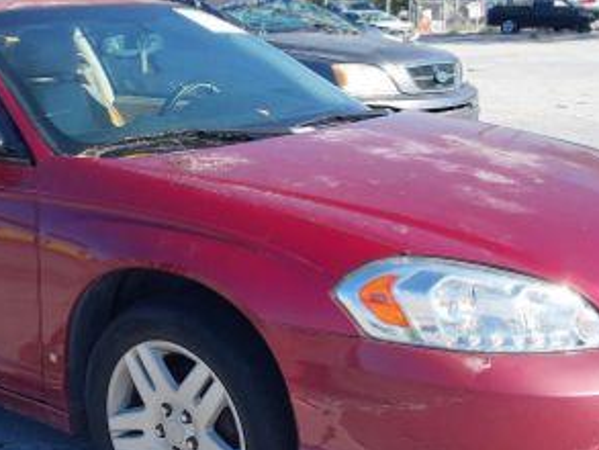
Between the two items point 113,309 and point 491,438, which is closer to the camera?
point 491,438

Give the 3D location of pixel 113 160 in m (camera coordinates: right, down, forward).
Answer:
(-0.57, -0.20, 3.37)

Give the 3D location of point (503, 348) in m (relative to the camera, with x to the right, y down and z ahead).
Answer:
(0.48, 0.30, 2.72)

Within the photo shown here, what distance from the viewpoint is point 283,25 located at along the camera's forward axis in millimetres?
11053

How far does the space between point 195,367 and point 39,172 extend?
83 cm

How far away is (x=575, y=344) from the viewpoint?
2760 mm

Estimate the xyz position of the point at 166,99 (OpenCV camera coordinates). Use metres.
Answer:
(-0.46, -0.44, 3.88)

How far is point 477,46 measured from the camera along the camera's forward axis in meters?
39.9

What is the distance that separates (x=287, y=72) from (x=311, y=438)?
1.95 meters

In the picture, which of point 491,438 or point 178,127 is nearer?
point 491,438

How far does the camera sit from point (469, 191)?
3.24 m

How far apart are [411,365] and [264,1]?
371 inches

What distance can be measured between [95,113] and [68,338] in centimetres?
77

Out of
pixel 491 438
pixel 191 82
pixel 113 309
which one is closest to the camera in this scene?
pixel 491 438

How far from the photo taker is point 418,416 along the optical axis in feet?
8.98

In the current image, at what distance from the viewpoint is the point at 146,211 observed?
316cm

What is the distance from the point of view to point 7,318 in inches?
139

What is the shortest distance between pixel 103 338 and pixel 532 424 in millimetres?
1268

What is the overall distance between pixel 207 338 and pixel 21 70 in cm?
129

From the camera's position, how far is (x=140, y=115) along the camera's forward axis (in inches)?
147

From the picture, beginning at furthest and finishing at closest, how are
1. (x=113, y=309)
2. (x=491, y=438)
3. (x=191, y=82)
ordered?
1. (x=191, y=82)
2. (x=113, y=309)
3. (x=491, y=438)

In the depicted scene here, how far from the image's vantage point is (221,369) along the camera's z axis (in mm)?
2980

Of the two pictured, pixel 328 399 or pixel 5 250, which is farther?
pixel 5 250
